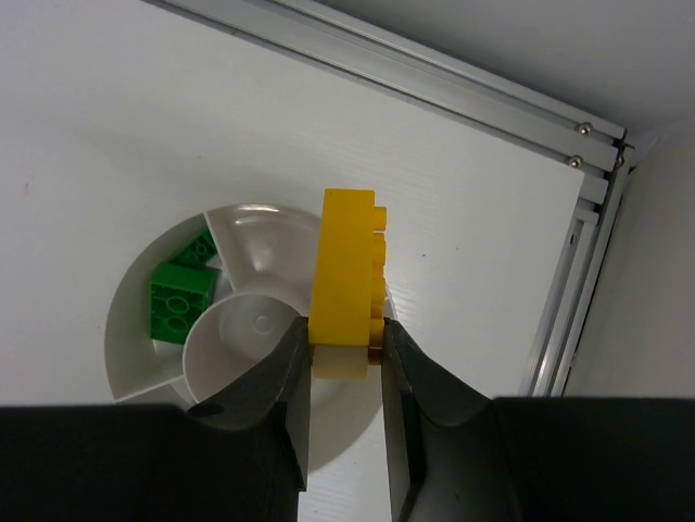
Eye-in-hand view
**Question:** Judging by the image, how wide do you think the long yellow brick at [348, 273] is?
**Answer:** 2.4 cm

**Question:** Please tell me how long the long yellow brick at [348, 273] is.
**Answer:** 6.8 cm

